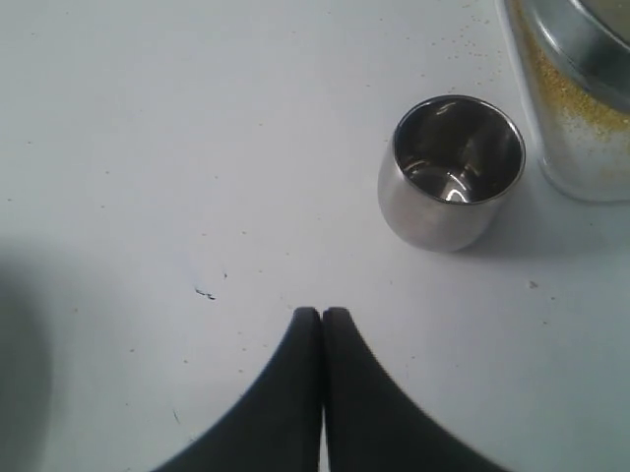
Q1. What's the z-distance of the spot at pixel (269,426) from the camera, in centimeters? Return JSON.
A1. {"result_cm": 6.9}

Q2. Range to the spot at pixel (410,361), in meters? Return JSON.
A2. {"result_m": 0.278}

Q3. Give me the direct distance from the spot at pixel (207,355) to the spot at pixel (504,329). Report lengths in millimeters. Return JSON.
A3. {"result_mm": 174}

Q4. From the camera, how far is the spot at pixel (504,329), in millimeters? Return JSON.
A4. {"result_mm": 286}

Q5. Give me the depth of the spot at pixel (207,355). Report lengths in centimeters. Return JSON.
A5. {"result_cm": 28.2}

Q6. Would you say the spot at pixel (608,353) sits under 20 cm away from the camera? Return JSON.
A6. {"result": false}

